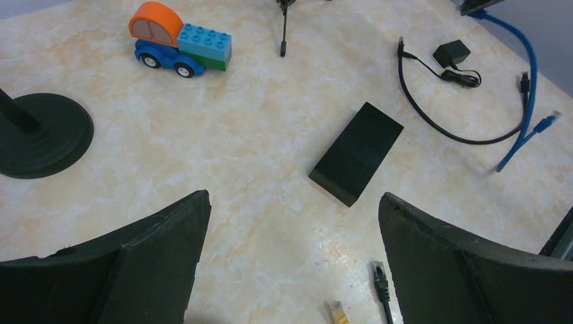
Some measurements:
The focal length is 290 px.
Tell me how far it is between pixel (84, 302) and pixel (4, 168). In centimeters, please.
around 36.5cm
Tell me how far it is between pixel (83, 263) and pixel (151, 277). In centimeters, please.
around 3.1cm
Tell me how far it is between pixel (107, 289) and pixel (33, 102). In centimeters, please.
around 39.2cm
i need the depth for pixel (83, 263)
In centimeters, please.
around 6.2cm
Depth-wise, pixel (151, 277) or pixel (33, 102): which comes first?
pixel (151, 277)
Estimate the camera's range to pixel (84, 302). In centimeters, please.
around 6.1cm
How far from the camera would you say pixel (107, 289) is? In centimeters, please.
around 6.9cm
At what distance from the camera does pixel (4, 168) appear? In centimeters, please.
around 31.1cm
